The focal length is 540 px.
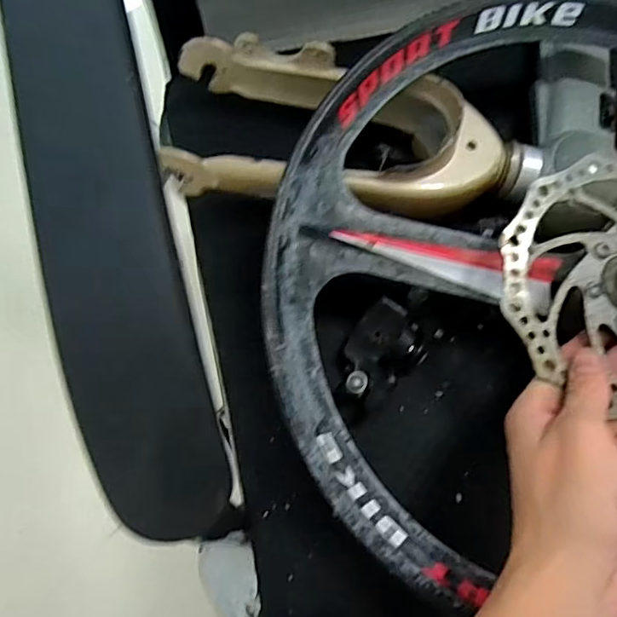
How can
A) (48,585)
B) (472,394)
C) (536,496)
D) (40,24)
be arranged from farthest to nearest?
(48,585) → (472,394) → (536,496) → (40,24)

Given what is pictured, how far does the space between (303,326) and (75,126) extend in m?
0.172

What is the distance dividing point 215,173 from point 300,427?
0.176 m

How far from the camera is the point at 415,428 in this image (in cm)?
36.3

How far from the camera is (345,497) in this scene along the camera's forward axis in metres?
0.297

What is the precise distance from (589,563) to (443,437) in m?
0.138

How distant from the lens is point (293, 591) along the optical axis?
1.094 ft

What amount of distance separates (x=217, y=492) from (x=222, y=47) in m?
0.313

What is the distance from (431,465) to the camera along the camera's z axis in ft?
1.165

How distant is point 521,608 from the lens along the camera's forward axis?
8.91 inches

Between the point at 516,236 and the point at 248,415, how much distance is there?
0.666 feet

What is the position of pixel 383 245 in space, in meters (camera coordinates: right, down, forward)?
(0.046, -0.039, 0.334)

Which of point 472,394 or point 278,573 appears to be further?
point 472,394

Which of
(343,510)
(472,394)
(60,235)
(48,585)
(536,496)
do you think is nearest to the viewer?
(60,235)

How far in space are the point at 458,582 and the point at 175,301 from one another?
233 mm

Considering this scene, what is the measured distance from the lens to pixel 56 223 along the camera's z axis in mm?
174

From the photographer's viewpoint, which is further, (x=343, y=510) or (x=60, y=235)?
(x=343, y=510)

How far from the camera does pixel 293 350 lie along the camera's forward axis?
1.024 feet

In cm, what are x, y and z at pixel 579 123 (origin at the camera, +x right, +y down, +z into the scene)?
(19.6, -13.3, 39.3)

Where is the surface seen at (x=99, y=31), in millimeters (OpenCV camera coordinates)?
(-77, -101, 199)

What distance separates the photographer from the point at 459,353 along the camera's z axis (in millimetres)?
381

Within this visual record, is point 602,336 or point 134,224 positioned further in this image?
point 602,336

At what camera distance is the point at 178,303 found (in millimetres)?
182
